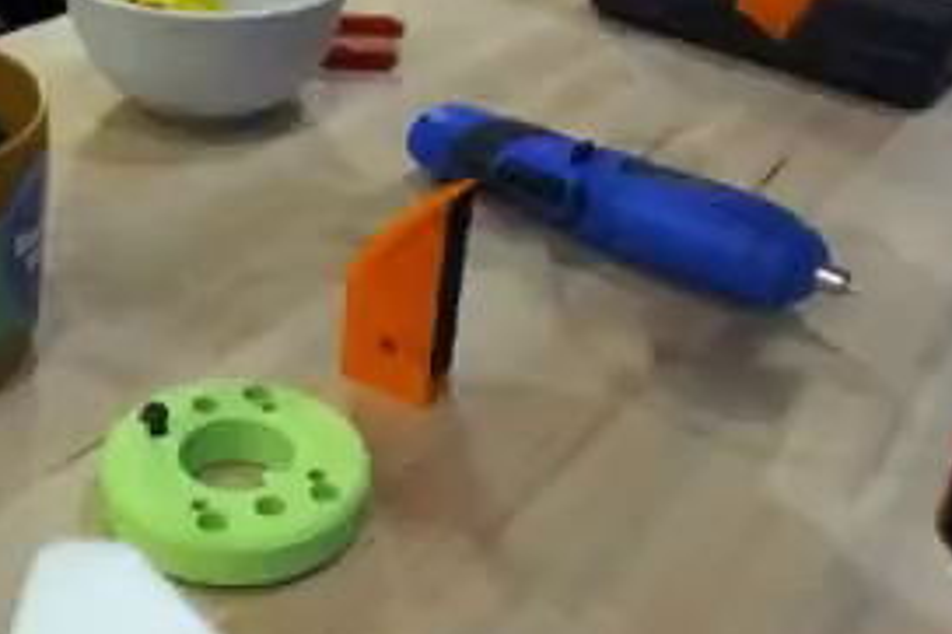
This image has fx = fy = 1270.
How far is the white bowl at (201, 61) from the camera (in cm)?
62.5
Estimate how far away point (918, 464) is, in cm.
47.8
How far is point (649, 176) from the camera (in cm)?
56.2
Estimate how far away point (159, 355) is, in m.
0.499
